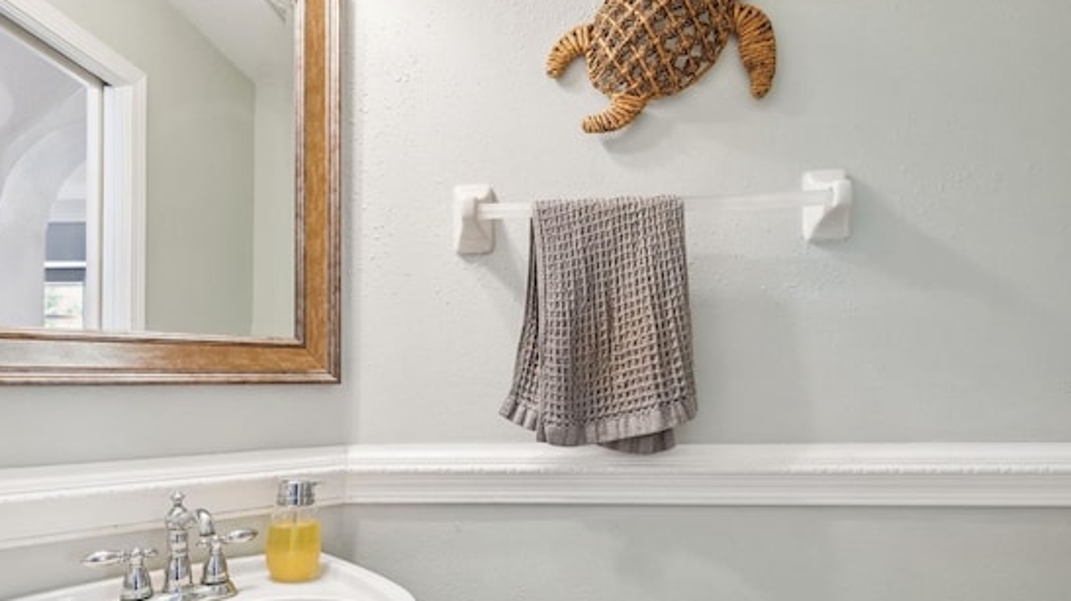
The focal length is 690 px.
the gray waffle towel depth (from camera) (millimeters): 1029
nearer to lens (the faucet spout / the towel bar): faucet spout
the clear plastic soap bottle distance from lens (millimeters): 959
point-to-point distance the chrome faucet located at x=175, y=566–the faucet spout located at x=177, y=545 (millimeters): 28
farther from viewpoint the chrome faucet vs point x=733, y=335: point x=733, y=335
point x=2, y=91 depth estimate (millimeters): 870
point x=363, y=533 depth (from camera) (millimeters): 1128
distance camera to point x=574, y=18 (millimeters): 1096
